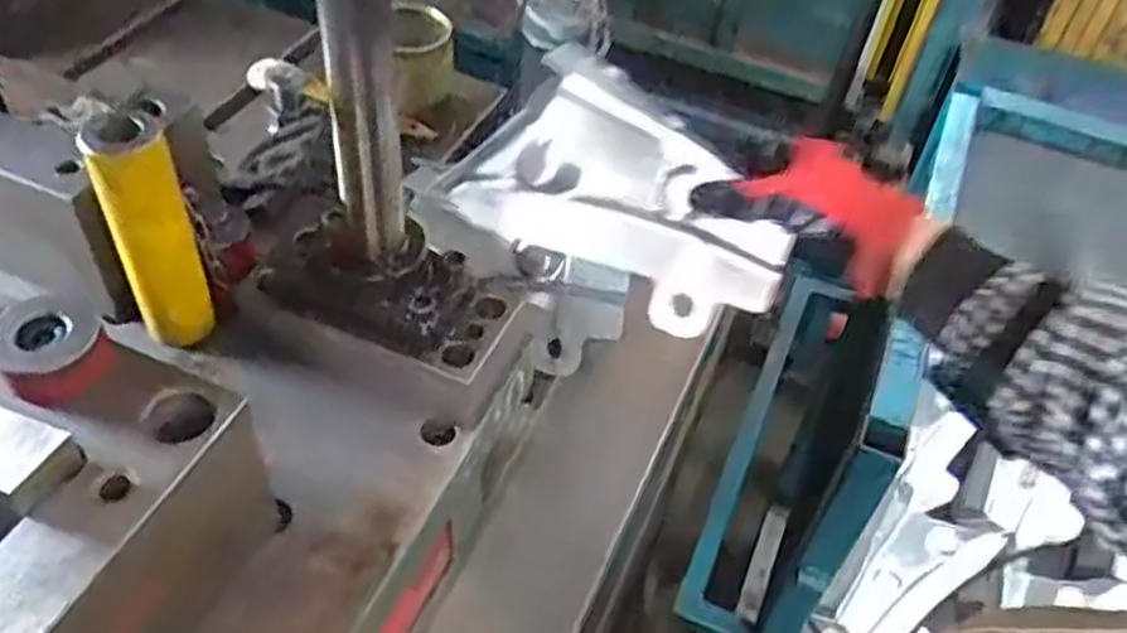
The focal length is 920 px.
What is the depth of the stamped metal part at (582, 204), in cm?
56.7
